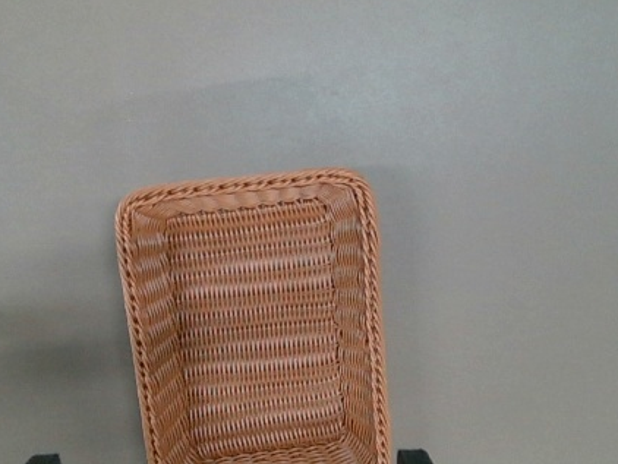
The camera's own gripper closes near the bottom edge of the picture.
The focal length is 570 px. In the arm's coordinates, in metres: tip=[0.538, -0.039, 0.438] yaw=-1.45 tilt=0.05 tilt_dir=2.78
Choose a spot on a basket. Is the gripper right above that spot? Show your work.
Basket: pixel (251, 274)
Spot straight below the gripper: (263, 246)
Error right in the picture ≈ -0.013 m
Error up in the picture ≈ -0.030 m
Picture right, in the arm's axes = (cos(yaw), sin(yaw)) = (cos(-1.45), sin(-1.45)) = (0.121, -0.993)
Picture up, in the arm's axes = (-sin(yaw), cos(yaw)) = (0.993, 0.121)
Move = error right × picture right + error up × picture up = -0.013 × (0.121, -0.993) + (-0.030) × (0.993, 0.121) = (-0.031, 0.009) m
Goal = tip + move = (0.538, -0.039) + (-0.031, 0.009) = (0.507, -0.030) m
Distance to move = √((-0.031)² + 0.009²) = 0.032 m
Lined up (within 0.02 m)? 0.032 ≥ 0.02, so no
